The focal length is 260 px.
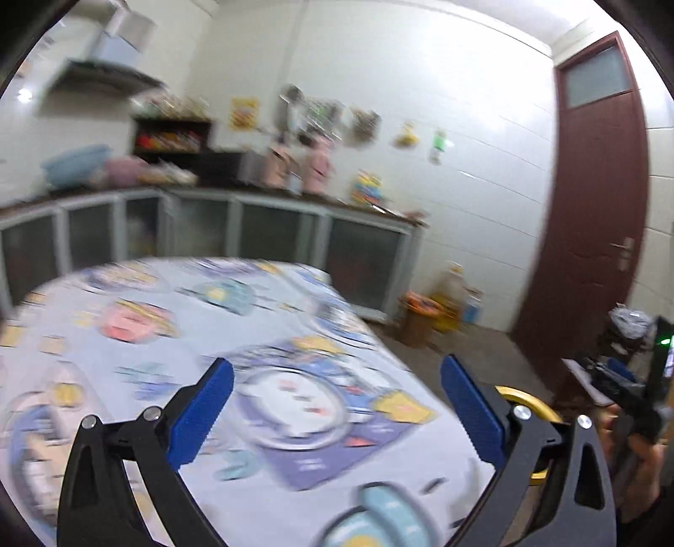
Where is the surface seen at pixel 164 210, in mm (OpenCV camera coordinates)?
(-1272, -561, 1543)

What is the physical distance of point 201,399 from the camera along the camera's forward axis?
0.261 ft

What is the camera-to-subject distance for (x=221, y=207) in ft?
4.881

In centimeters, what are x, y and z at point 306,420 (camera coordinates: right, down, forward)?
(-3.9, 17.0, 29.5)

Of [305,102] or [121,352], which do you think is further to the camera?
[305,102]

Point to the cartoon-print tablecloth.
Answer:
(168,336)

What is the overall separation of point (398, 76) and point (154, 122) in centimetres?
210.7

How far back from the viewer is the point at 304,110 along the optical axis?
167.8 cm

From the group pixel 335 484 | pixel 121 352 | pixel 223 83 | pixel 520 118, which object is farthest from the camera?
pixel 223 83

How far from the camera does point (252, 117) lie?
5.762 feet

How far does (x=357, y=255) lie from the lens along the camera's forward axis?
1.446 m

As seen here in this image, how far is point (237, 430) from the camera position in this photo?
253mm

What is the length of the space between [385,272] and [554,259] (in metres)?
1.370

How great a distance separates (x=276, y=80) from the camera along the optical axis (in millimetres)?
1615

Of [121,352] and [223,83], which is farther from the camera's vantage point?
[223,83]

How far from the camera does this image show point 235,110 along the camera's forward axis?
1751mm

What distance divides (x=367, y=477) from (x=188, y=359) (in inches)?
11.83

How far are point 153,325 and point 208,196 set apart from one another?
1358 mm
